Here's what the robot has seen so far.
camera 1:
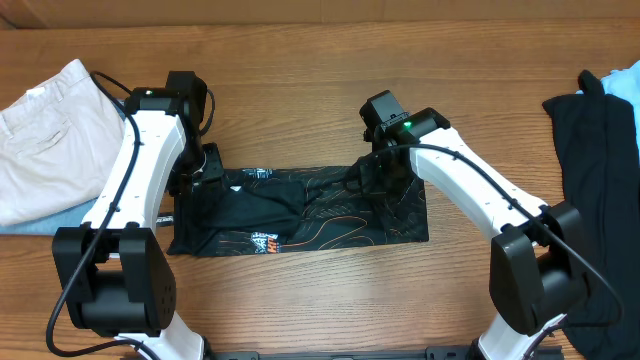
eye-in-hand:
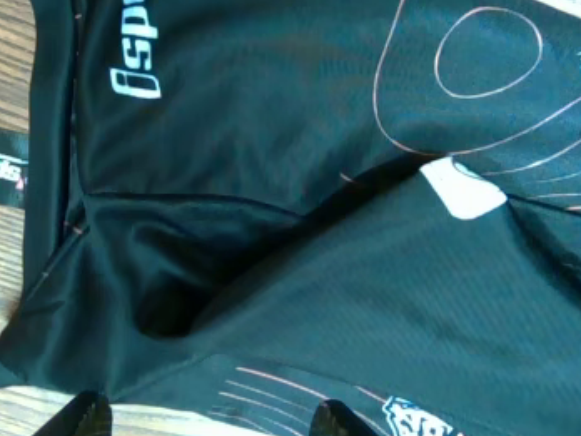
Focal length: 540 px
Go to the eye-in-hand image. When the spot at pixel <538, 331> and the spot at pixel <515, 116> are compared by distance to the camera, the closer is the spot at pixel <515, 116>.
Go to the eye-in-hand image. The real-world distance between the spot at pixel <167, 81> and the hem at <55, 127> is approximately 41 mm.
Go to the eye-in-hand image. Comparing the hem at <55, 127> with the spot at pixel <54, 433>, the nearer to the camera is the spot at pixel <54, 433>.
